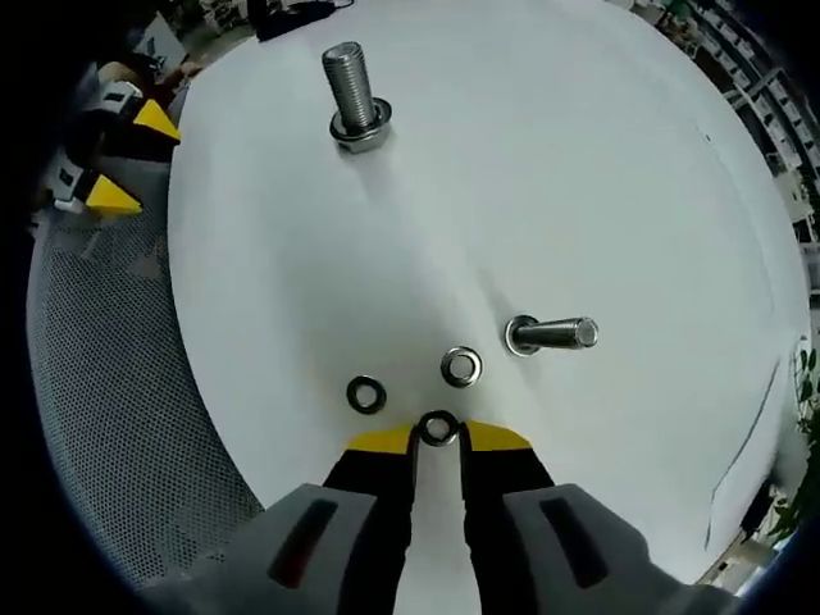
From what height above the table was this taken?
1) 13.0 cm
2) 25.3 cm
1) 13.0 cm
